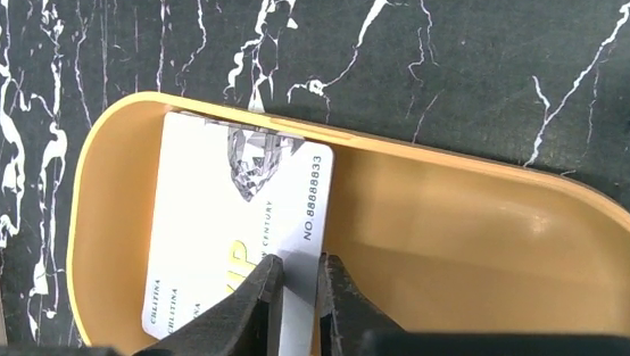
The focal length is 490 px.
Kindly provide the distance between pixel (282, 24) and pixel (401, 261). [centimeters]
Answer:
Approx. 9.6 centimeters
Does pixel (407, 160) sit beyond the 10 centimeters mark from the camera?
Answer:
Yes
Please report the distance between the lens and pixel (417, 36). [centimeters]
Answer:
Approx. 15.7 centimeters
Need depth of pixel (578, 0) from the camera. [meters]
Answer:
Approx. 0.134 meters
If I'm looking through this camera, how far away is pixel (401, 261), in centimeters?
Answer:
Approx. 15.7 centimeters
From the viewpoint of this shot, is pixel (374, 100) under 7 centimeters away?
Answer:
No
